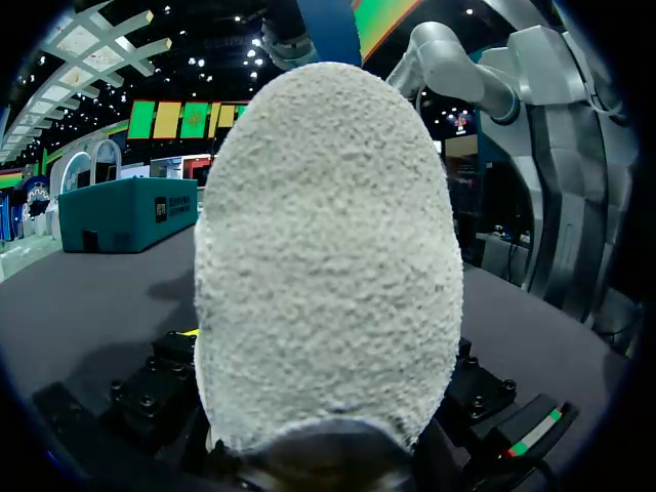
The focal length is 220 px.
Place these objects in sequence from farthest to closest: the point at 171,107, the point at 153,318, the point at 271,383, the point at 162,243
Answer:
1. the point at 171,107
2. the point at 162,243
3. the point at 153,318
4. the point at 271,383

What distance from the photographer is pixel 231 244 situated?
45 millimetres

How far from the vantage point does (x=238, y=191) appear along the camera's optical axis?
0.047 meters

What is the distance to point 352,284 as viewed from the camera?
4.2 cm

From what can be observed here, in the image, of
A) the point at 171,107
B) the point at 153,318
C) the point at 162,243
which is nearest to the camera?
the point at 153,318

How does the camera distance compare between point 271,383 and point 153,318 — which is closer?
point 271,383

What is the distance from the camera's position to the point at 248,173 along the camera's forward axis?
0.153ft

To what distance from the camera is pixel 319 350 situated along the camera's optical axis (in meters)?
0.039

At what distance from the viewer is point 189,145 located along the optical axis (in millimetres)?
4175

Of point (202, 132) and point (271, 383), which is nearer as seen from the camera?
point (271, 383)

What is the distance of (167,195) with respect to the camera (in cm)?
40.5

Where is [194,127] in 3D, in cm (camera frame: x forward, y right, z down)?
(406.3, -309.3, -287.5)

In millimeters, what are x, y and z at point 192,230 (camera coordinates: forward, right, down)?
(510, -346, -41)

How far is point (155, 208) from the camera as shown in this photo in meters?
0.354

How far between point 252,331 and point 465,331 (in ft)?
0.628

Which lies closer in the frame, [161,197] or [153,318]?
[153,318]

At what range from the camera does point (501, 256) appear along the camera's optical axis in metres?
0.812

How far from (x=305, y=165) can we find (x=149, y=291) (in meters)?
0.246

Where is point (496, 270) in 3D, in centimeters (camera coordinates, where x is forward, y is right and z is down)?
(85.4, 91.6, 12.9)

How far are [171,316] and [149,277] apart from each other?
0.115m

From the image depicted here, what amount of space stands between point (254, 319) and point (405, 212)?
4.0 centimetres

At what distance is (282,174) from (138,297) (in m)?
0.234

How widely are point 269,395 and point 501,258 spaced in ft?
3.955
